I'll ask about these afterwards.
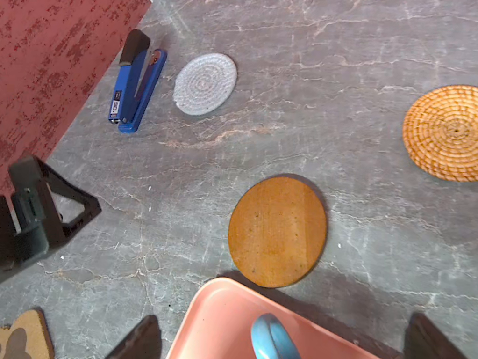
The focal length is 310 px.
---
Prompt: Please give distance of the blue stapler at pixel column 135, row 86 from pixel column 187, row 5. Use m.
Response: approximately 0.204 m

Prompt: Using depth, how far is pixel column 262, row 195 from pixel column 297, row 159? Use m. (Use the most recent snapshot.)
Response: approximately 0.058 m

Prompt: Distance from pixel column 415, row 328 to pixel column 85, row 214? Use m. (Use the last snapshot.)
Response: approximately 0.260 m

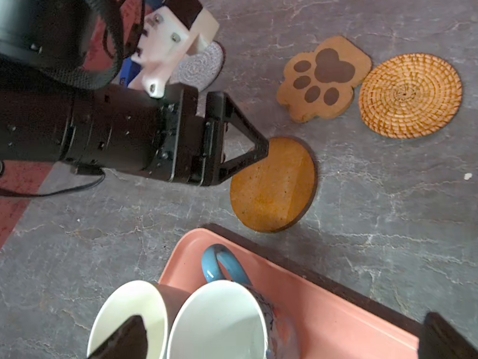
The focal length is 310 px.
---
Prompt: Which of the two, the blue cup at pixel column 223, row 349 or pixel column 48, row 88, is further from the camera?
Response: the blue cup at pixel column 223, row 349

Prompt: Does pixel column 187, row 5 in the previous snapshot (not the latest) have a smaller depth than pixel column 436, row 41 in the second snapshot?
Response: no

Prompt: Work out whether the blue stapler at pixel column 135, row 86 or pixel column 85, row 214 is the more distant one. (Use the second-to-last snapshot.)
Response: the blue stapler at pixel column 135, row 86

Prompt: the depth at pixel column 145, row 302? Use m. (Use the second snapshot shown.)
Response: approximately 0.300 m

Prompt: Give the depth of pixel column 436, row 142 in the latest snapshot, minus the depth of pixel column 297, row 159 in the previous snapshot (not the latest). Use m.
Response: -0.071 m

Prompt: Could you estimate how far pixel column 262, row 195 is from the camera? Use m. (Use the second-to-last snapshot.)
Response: approximately 0.356 m

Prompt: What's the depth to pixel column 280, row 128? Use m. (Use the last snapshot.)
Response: approximately 0.406 m

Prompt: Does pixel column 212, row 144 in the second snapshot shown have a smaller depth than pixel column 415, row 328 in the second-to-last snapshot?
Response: no

